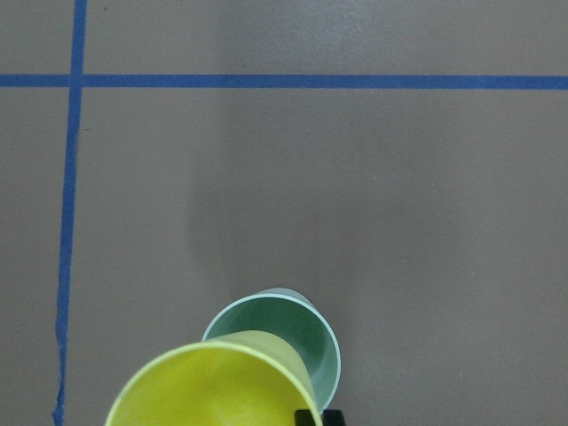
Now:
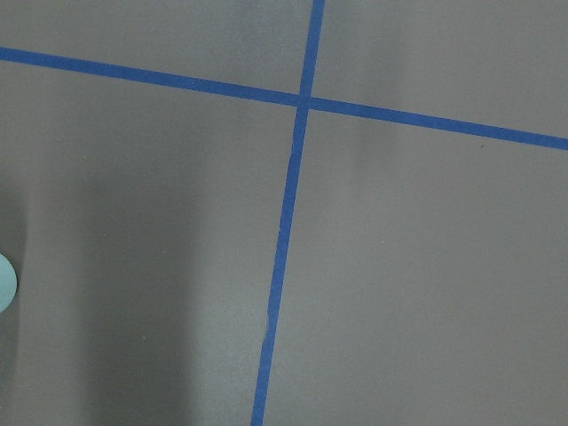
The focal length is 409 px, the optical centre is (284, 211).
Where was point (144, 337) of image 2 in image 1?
[462, 374]
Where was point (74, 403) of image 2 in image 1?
out of view
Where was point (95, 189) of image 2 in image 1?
[390, 211]
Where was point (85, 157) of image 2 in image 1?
[376, 178]
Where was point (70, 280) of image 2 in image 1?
[373, 314]
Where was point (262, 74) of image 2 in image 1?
[559, 60]
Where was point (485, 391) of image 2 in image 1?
out of view
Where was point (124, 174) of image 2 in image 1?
[420, 191]
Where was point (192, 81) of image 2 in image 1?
[482, 79]
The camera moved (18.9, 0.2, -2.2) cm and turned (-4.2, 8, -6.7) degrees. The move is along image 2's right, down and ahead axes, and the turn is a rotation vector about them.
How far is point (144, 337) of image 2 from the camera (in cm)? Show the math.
Match in image 1: (462, 374)
Lens distortion: small
Corrected for the turn = (462, 374) rotated by (4.2, -8, 6.7) degrees = (377, 349)
Shift in x = 377 - 144 = 233 px
Pixels from centre = 377 - 284 = 93 px
Depth = (focal length × move right - pixels from centre × move ahead) / shift = (409 × 18.9 - 93 × (-2.2)) / 233 = (7730.1 - (-204.6)) / 233 = 7934.7 / 233 = 34.1 cm
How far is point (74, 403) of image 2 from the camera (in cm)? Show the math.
Match in image 1: out of view, so can't triangulate
Depth ≈ 33.9 cm
